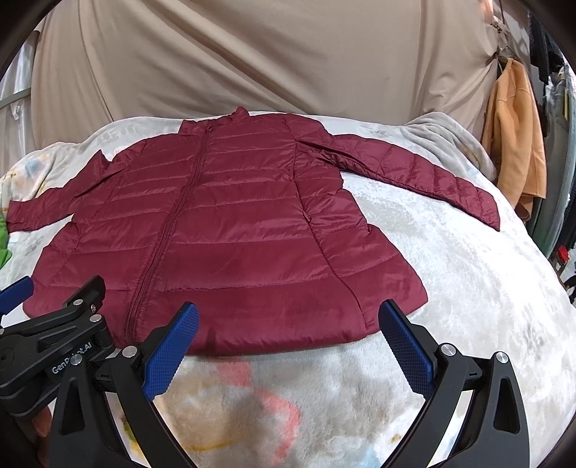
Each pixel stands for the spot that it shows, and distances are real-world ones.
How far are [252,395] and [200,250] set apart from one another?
151 mm

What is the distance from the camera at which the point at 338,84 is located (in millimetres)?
507

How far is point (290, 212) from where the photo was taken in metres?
0.273

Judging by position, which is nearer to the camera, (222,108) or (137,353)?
(137,353)

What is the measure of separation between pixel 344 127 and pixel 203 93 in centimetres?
40.5

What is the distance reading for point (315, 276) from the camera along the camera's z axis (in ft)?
0.668

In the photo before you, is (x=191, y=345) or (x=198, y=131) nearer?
(x=191, y=345)

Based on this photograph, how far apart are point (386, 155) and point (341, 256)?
0.308 m

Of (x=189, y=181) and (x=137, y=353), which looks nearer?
(x=137, y=353)

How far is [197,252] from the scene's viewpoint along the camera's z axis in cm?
21.9

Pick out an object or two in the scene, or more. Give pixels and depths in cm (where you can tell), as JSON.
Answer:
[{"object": "orange garment", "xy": [514, 144]}, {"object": "pale floral fleece blanket", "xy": [449, 287], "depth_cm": 21.1}]

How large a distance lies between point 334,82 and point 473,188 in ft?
1.515

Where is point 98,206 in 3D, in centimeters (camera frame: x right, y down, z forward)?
(-34.0, -6.5, 29.0)

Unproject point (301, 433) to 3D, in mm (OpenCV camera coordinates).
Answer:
(10, 136, 115)

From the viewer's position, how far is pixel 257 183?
0.320m

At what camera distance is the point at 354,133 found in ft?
1.718

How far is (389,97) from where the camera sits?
534mm

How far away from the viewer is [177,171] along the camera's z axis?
0.360 meters
